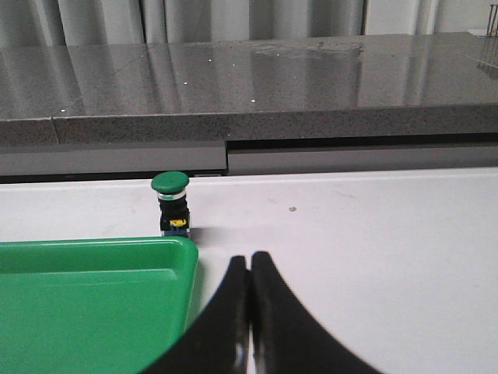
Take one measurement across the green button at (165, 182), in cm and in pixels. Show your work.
Physical span ≈ 3.7 cm
Edge pixels: (152, 182), (188, 182)
Span in pixels = 188 - 152 = 36 px
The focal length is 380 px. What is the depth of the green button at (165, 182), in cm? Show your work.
Distance = focal length · physical span / span in pixels = 380 · 3.7 / 36 = 39.1 cm
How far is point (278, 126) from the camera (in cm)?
51.6
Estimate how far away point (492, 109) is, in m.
0.500
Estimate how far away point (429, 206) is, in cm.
47.3
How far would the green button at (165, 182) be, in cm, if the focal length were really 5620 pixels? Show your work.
Distance = focal length · physical span / span in pixels = 5620 · 3.7 / 36 = 577.6 cm
